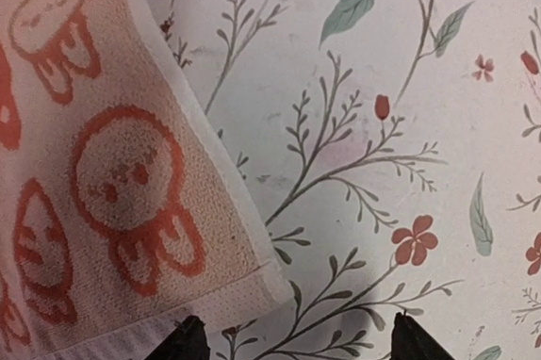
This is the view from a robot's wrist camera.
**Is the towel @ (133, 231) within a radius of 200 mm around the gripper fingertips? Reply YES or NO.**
YES.

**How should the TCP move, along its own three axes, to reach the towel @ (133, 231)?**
60 mm left; 23 mm up; 22 mm forward.

